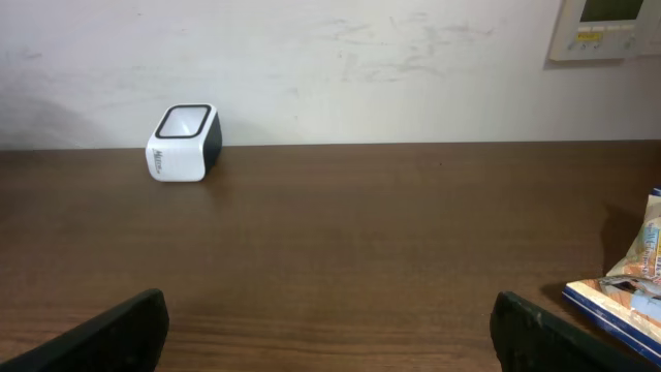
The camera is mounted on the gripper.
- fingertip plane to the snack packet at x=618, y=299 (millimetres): 131
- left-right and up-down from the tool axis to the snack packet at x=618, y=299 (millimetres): 229 to the right; 120 down
